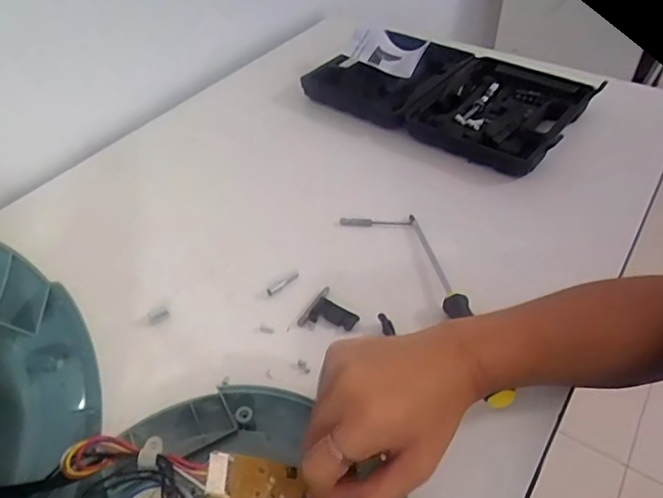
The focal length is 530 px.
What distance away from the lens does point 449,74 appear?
2.272ft

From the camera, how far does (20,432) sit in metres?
0.349

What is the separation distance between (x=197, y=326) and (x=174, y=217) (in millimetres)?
131

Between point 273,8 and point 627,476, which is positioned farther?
point 627,476

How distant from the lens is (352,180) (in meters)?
0.606

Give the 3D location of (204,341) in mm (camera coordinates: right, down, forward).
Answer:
(-109, 79, 451)

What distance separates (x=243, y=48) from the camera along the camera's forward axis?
935mm

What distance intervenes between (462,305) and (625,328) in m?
0.123

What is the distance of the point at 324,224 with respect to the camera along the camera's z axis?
1.790ft

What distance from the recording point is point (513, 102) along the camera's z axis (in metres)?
0.664

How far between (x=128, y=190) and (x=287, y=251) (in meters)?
0.174

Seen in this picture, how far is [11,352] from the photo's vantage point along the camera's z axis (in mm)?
338

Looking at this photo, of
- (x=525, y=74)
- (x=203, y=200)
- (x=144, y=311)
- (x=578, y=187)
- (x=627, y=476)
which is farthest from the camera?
(x=627, y=476)

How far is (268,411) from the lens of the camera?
0.389m

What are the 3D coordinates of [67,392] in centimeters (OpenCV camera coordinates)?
(-18.6, 10.1, 37.0)

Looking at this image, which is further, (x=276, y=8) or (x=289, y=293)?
(x=276, y=8)

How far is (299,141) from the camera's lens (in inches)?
25.97

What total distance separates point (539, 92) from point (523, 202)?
6.60 inches

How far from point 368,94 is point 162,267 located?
13.80 inches

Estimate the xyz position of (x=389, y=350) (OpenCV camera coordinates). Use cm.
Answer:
(3.7, 6.6, 34.1)

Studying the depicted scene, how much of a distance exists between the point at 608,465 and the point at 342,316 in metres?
0.863

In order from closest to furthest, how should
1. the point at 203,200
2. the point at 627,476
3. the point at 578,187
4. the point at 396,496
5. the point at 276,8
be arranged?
the point at 396,496, the point at 203,200, the point at 578,187, the point at 276,8, the point at 627,476

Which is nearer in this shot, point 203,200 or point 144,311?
point 144,311
